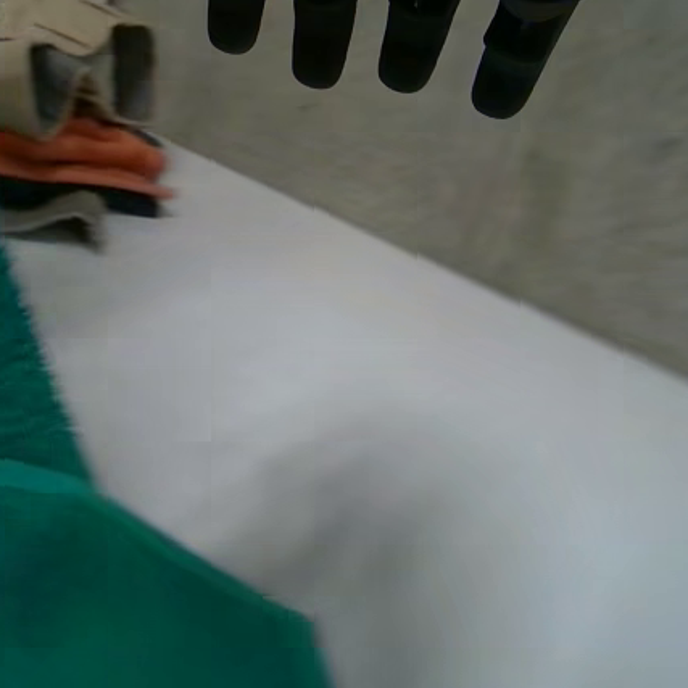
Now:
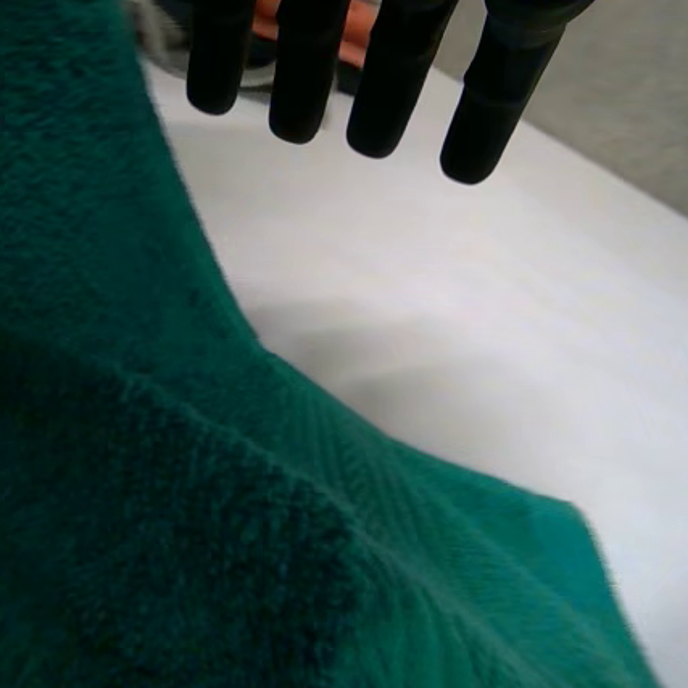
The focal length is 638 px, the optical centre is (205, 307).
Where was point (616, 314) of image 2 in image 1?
[362, 375]
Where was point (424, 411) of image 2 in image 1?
[179, 517]
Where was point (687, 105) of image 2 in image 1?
[409, 173]
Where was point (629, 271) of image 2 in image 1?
[378, 329]
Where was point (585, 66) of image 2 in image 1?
[331, 150]
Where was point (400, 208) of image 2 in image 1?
[170, 320]
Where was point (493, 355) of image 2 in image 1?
[247, 444]
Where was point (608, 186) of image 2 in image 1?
[368, 248]
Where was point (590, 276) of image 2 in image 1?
[342, 343]
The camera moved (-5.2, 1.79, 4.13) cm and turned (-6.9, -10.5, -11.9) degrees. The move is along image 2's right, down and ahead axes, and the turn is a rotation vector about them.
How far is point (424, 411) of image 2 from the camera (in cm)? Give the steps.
In image 1: (179, 517)
Lens distortion: small
Without the rotation = (179, 517) rotated by (6.9, 10.5, 11.9) degrees = (261, 438)
Shift in x = 261 - 424 = -163 px
Pixels from centre = 261 - 205 = 56 px
Depth = (focal length * move right - pixels from centre * move ahead) / shift = (638 * (-5.2) - 56 * 4.13) / (-163) = (-3317.6 - 231.28) / (-163) = -3548.88 / (-163) = 21.8 cm
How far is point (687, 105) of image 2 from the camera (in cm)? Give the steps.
In image 1: (409, 173)
Lens distortion: too large to triangulate
Estimated depth: about 49.1 cm
